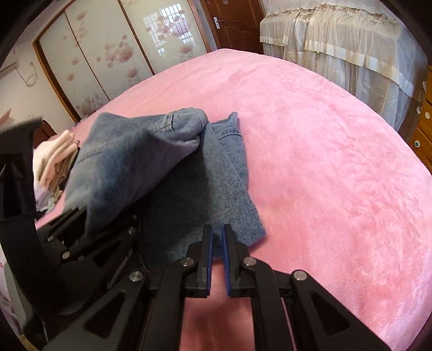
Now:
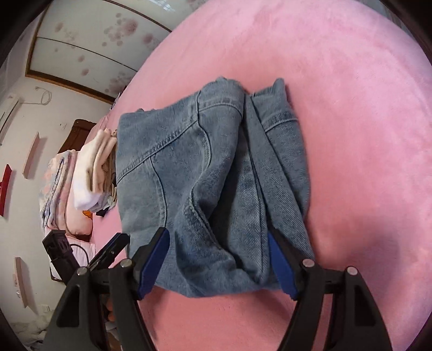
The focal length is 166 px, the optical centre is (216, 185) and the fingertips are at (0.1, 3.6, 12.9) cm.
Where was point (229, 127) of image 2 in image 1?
[194, 130]
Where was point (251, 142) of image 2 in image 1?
[207, 143]
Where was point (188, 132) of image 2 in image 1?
[160, 131]
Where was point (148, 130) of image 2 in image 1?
[124, 125]
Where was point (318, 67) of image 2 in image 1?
[263, 108]
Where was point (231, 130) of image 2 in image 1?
[195, 132]
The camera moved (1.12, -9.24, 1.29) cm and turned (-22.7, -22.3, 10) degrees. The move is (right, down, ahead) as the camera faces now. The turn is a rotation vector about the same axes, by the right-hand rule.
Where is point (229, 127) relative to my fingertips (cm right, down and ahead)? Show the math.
Same point in image 1: (194, 130)
Lens distortion: small
Without the rotation = (194, 130) rotated by (22.7, 22.3, -10) degrees = (244, 39)
Parallax in y = 39 − 127 = -88 px
Pixels from centre = 39 − 185 = -146 px
Depth = (focal length × move down − pixels from centre × move ahead) ÷ parallax = (166 × (-9.24) − (-146) × 1.29) ÷ (-88) = (-1533.84 − (-188.34)) ÷ (-88) = -1345.5 ÷ (-88) = 15.3 cm
Right of the camera ≈ 1.3 cm
Down from the camera ≈ -5.6 cm
Offset = (right, down, depth) − fingertips = (1.3, -5.6, 15.3) − (0.1, 3.6, 12.9) = (1.2, -9.2, 2.4) cm
Would the fingertips close on that exact spot? no
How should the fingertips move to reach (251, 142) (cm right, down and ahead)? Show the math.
Same point in image 1: (207, 143)
Lens distortion: small
Without the rotation = (207, 143) rotated by (22.7, 22.3, -10) degrees = (263, 51)
Parallax in y = 51 − 142 = -91 px
Pixels from centre = 51 − 185 = -134 px
Depth = (focal length × move down − pixels from centre × move ahead) ÷ parallax = (166 × (-9.24) − (-134) × 1.29) ÷ (-91) = (-1533.84 − (-172.86)) ÷ (-91) = -1360.98 ÷ (-91) = 15.0 cm
Right of the camera ≈ 3.3 cm
Down from the camera ≈ -4.0 cm
Offset = (right, down, depth) − fingertips = (3.3, -4.0, 15.0) − (0.1, 3.6, 12.9) = (3.2, -7.6, 2.1) cm
Would the fingertips close on that exact spot? no
